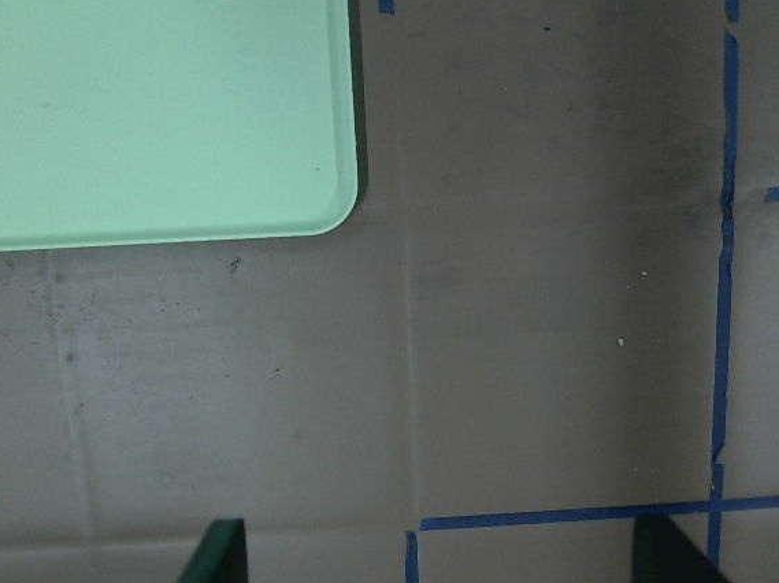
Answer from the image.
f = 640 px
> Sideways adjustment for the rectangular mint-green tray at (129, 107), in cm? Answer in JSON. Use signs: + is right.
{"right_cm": -18.9}
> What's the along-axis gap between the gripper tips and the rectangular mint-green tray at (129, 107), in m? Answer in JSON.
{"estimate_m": 0.283}
